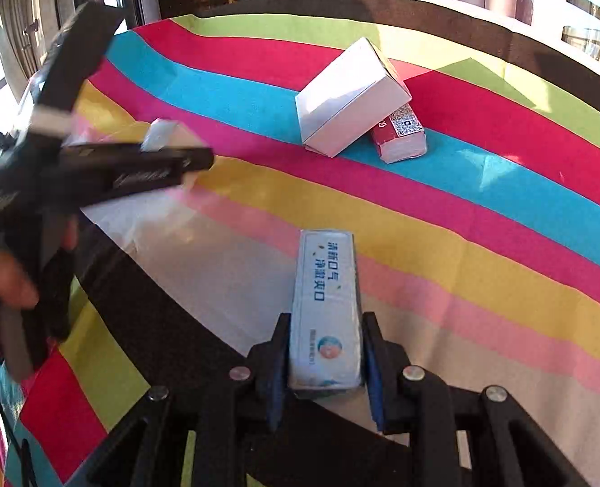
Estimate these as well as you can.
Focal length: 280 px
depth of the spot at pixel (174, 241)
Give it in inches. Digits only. 7
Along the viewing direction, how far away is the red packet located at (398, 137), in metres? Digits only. 0.19
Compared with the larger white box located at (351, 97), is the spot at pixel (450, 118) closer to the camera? no
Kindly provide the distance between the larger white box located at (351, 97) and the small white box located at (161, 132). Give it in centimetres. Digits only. 14
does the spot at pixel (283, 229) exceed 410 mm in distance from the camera no
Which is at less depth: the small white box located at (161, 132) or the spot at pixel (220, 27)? small white box located at (161, 132)
